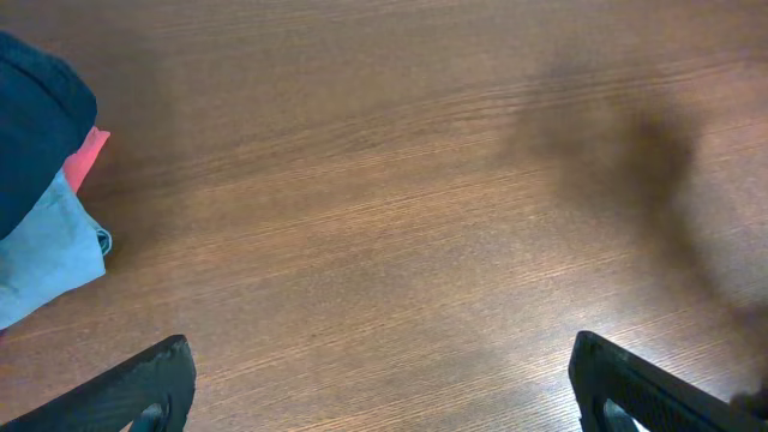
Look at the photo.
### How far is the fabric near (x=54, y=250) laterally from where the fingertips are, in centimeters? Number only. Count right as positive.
-23.1

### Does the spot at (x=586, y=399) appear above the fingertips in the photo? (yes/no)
no

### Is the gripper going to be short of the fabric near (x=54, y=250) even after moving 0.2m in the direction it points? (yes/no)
no

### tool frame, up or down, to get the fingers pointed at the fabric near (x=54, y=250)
down

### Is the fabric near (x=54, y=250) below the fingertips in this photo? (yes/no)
no

